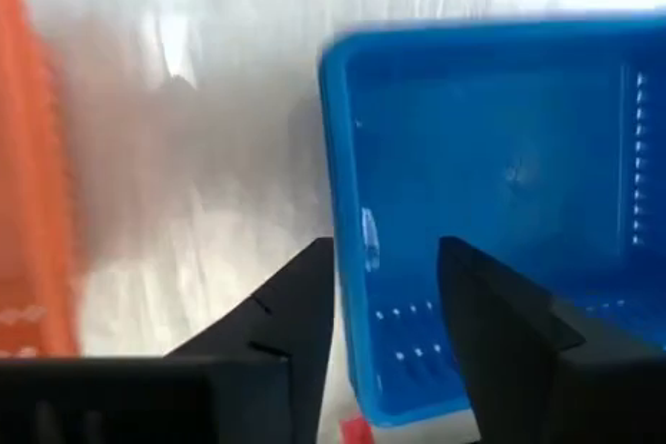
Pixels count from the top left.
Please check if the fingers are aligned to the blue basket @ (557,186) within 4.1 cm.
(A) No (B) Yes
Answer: (A) No
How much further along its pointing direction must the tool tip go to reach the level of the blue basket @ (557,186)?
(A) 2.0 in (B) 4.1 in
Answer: (B) 4.1 in
